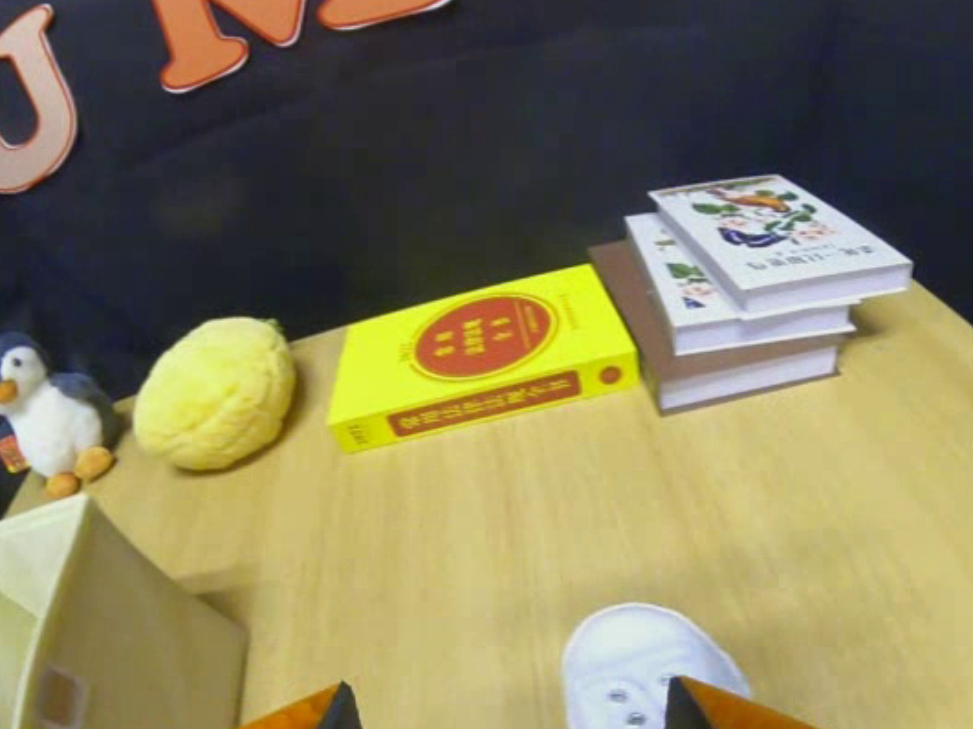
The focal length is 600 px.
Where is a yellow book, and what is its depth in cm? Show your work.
Position in the image: (506, 350)
Opposite edges: (334, 390), (621, 322)
Size in pixels = √((621 - 334)² + (390 - 322)²) = 295 px
Actual size ≈ 26.1 cm
Depth = focal length × actual size / size in pixels = 600 × 26.1 / 295 = 53.1 cm
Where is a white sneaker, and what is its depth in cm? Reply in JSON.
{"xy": [636, 643], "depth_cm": 26.8}
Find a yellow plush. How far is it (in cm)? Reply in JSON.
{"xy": [213, 402], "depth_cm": 48.9}
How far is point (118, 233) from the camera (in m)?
0.666
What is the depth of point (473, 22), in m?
0.502
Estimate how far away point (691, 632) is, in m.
0.272
